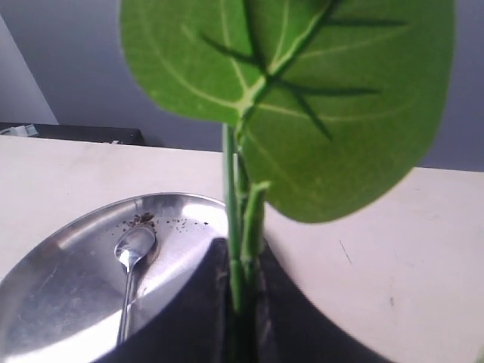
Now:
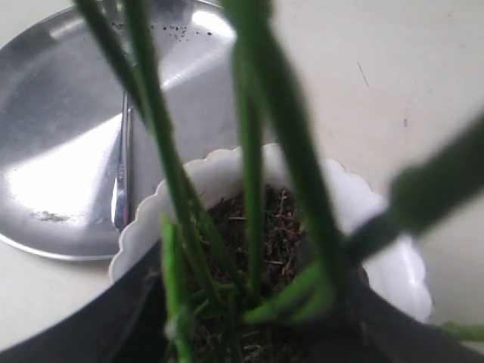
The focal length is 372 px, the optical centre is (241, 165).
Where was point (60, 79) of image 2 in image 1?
[72, 279]
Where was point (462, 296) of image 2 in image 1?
out of view
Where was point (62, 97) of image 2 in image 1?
[71, 297]
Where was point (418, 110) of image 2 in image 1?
[402, 286]
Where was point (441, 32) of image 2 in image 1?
[412, 206]
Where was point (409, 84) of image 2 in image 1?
[390, 259]
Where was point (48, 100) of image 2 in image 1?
[58, 301]
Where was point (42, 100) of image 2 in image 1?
[54, 302]
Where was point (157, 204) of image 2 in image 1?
out of view
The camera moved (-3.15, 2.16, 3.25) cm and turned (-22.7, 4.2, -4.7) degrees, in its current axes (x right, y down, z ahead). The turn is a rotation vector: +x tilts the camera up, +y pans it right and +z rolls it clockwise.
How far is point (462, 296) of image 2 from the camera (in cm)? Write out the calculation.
Match in image 1: out of view, so can't triangulate
Depth by eye ~ 20.9 cm
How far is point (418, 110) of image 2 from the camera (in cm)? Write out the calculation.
Match in image 1: (402, 286)
Lens distortion: small
Without the rotation = (402, 286) rotated by (22.7, -4.2, 4.7) degrees = (359, 144)
Shift in x = 359 - 418 = -59 px
Pixels from centre = 359 - 241 = 118 px
Depth = (focal length * move right - pixels from centre * move ahead) / shift = (372 * (-3.15) - 118 * 3.25) / (-59) = (-1171.8 - 383.5) / (-59) = -1555.3 / (-59) = 26.4 cm
